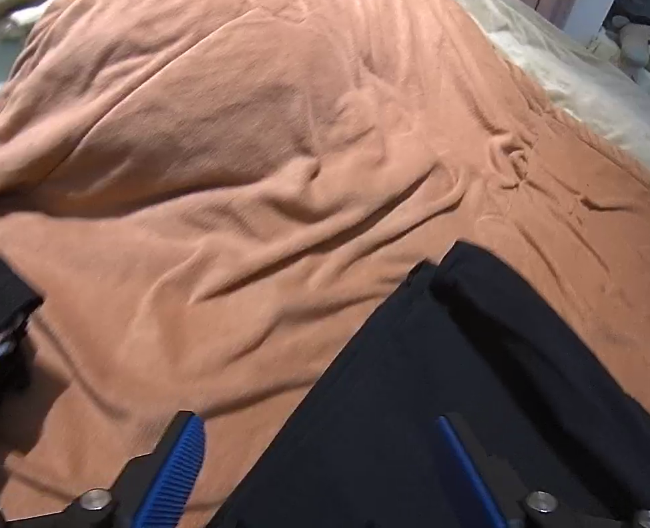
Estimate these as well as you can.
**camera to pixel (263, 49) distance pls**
Maybe 269 millimetres.

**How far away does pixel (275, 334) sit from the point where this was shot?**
Around 243 millimetres.

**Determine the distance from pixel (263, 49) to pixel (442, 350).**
Roughly 240 millimetres in a straight line.

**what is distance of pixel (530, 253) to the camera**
Close to 336 millimetres.

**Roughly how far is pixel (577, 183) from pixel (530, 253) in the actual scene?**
Around 224 millimetres.

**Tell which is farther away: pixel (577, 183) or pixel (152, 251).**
pixel (577, 183)

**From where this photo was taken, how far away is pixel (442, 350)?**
I'd say 250 millimetres.

